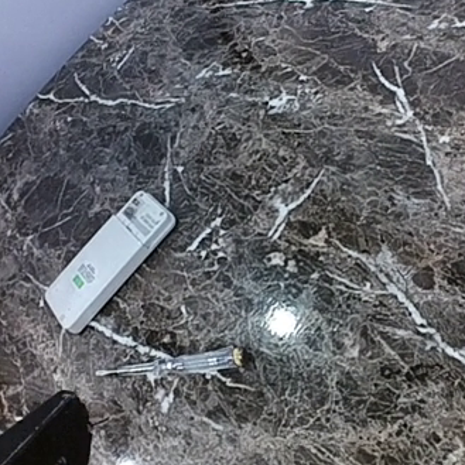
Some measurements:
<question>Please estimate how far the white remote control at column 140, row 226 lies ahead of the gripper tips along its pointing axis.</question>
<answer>28.4 cm</answer>
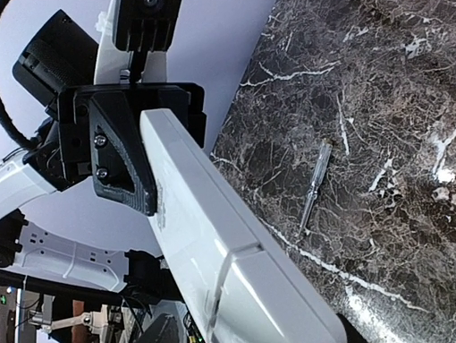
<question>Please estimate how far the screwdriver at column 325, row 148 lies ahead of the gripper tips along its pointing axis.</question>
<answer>26.4 cm</answer>
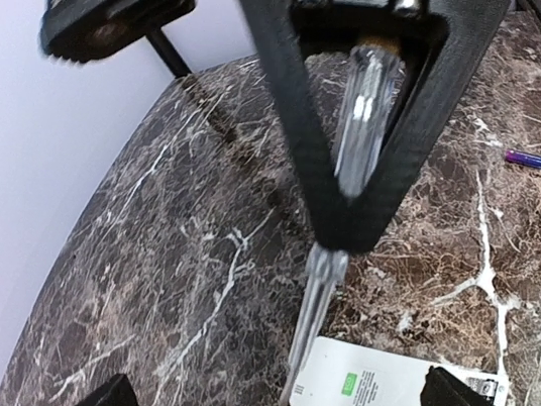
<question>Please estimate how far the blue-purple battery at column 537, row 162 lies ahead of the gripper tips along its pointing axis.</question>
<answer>16.4 cm</answer>
